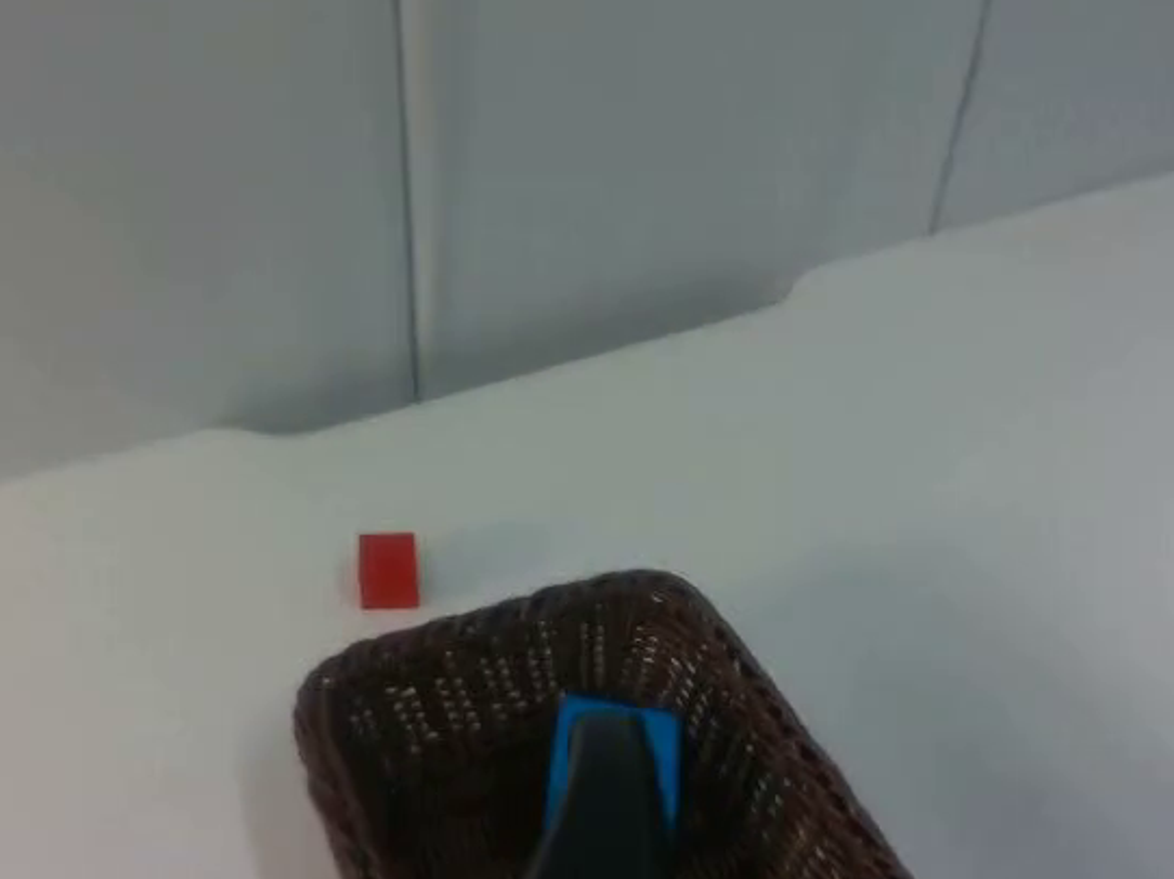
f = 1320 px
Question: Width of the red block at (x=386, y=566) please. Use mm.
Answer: 29 mm

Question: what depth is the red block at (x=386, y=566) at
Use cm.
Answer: 65.5 cm

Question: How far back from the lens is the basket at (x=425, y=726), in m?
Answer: 0.574 m

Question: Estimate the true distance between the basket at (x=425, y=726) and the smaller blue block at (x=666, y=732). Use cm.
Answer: 10.7 cm

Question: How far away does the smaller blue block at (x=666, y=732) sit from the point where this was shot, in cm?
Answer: 53.4 cm

